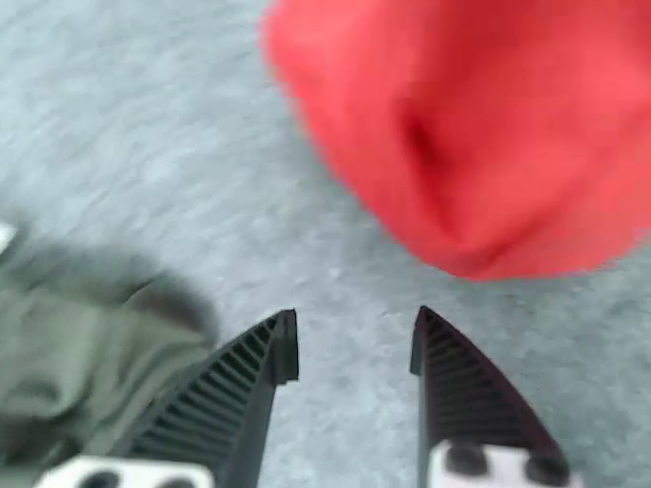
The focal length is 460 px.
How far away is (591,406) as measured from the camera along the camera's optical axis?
21.1 cm

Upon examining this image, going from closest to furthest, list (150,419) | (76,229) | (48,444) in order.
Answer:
(150,419) < (48,444) < (76,229)

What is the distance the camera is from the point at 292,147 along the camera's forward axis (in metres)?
0.24

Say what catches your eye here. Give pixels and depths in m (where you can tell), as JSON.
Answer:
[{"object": "olive-green garment", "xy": [71, 366], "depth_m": 0.225}, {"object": "red shirt", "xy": [478, 132]}]

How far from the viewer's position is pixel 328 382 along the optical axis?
233 mm

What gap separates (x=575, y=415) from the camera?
0.21 meters

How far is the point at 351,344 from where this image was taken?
231 mm

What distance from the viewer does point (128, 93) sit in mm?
256

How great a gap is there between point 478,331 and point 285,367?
0.13 meters

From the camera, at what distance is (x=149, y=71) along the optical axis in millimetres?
254

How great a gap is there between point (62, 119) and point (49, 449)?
0.580 feet

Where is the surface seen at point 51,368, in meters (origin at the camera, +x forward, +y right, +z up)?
(0.229, -0.136, -0.061)

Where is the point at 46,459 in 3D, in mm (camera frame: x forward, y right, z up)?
(221, -134, -103)

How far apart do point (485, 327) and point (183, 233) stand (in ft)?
0.53

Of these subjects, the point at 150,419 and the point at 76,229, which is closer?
the point at 150,419

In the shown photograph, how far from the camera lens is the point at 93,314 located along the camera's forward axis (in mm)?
218

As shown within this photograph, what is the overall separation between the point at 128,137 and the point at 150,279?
79 mm
